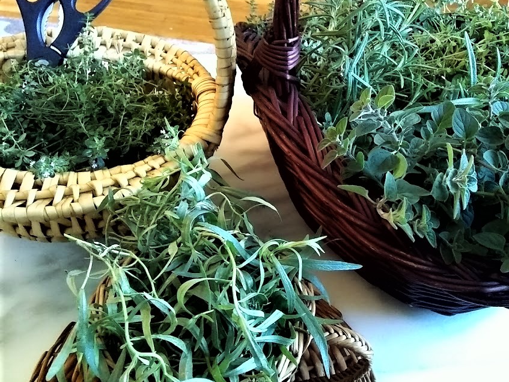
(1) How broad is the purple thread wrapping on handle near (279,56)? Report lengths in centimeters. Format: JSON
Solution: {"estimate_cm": 3.2}
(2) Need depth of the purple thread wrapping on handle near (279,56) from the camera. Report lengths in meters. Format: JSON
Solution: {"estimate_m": 0.540}
